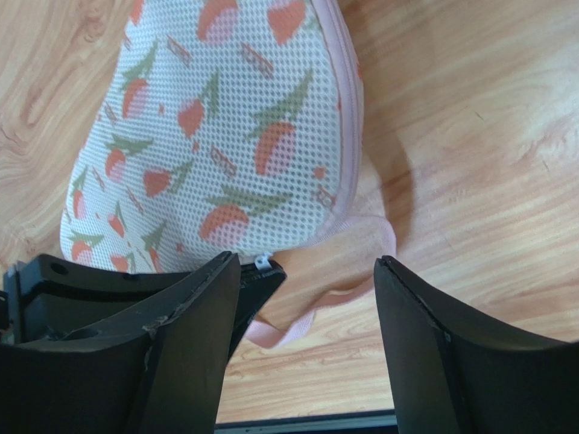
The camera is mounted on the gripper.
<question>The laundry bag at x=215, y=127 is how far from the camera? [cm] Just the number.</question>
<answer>20.0</answer>
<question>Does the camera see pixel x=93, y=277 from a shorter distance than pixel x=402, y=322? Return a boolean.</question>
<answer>False</answer>
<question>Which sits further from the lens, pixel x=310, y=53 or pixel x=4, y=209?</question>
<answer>pixel x=4, y=209</answer>
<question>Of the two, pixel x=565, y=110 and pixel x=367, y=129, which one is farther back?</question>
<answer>pixel x=367, y=129</answer>
